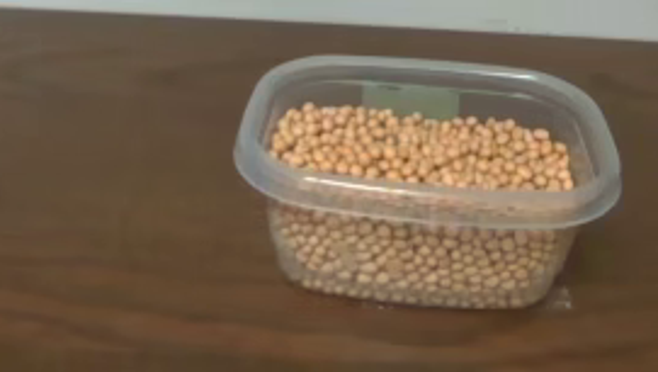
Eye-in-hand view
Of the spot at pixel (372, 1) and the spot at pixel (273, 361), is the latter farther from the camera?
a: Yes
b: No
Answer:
b
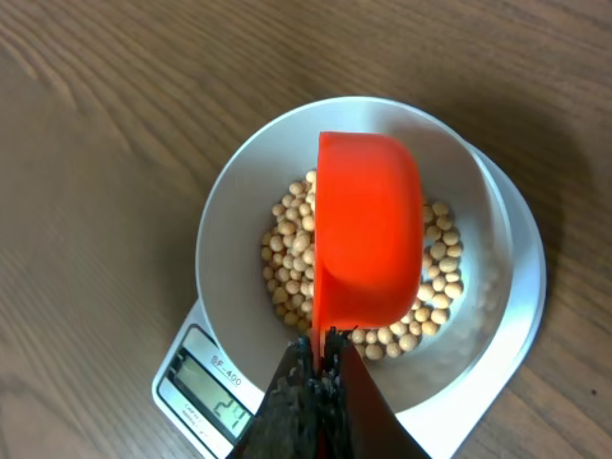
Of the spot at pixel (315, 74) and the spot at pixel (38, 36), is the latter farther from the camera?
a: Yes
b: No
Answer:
a
